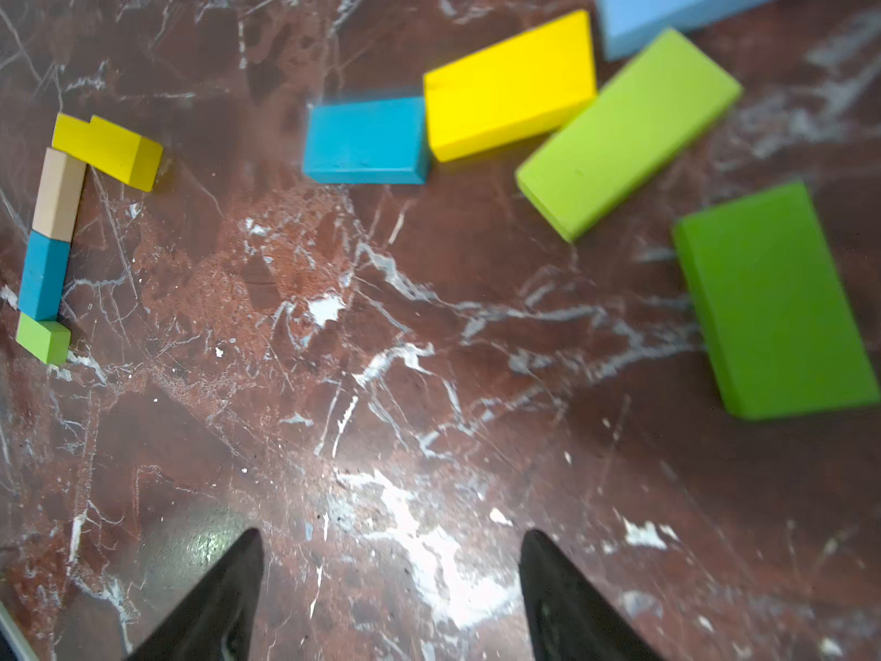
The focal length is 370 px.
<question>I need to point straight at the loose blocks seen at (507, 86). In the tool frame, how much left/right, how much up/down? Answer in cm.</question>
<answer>Right: 4.4 cm, up: 10.3 cm.</answer>
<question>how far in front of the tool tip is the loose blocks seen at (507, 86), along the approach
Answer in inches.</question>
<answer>4.1 in.</answer>
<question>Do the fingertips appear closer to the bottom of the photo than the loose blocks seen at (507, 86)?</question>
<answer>Yes.</answer>
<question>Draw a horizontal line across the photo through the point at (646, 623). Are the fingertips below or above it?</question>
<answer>Above.</answer>
